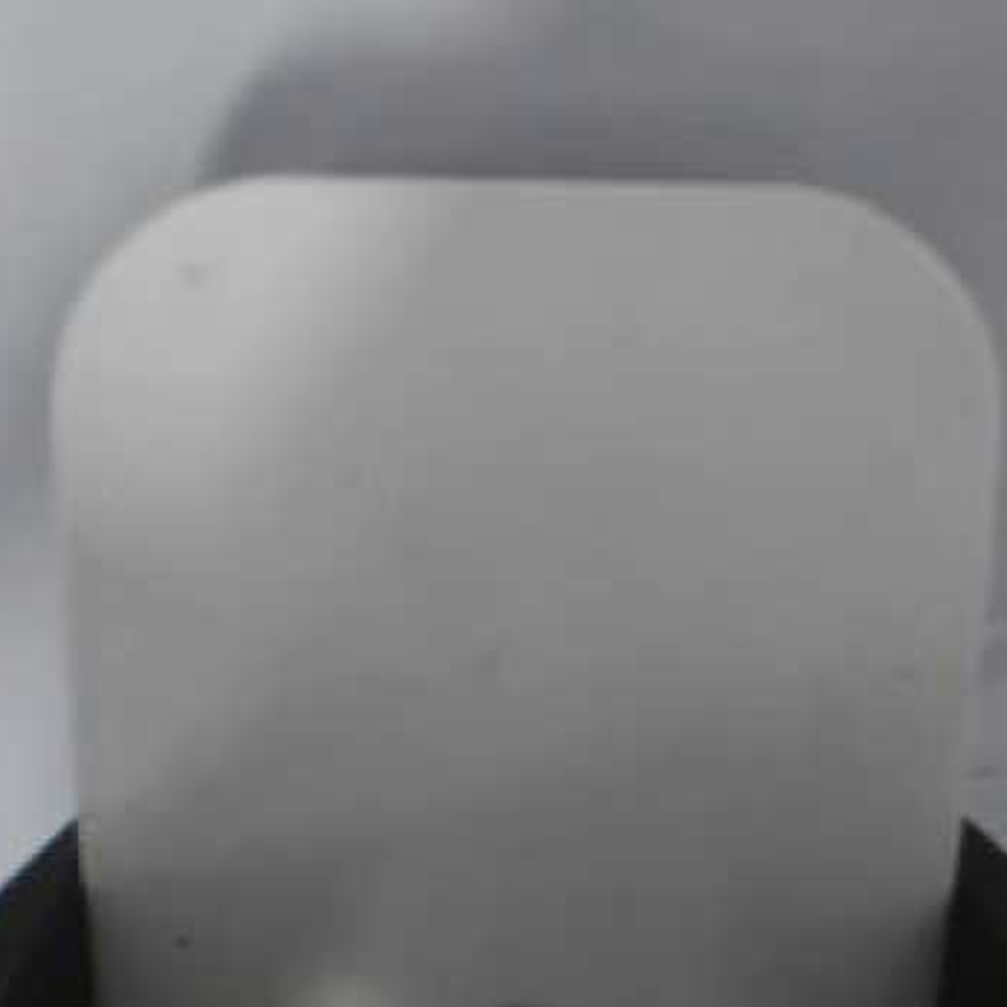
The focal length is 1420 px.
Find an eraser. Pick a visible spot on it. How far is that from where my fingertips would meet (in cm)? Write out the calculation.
Where the fingertips would meet: pixel (512, 896), depth ≈ 12.1 cm
Eraser: pixel (523, 619), depth ≈ 9.1 cm
Ahead = object depth - fingertip depth = 9.1 - 12.1 = -3.0 cm
Right of the fingertips ≈ 0.1 cm
Down from the fingertips ≈ -2.4 cm
Straight-line distance = √(ahead² + right² + down²) = √((-3.0)² + 0.1² + (-2.4)²) = 3.8 cm
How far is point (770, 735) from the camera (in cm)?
9.3
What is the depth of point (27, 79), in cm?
13.0
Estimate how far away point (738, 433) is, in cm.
8.9
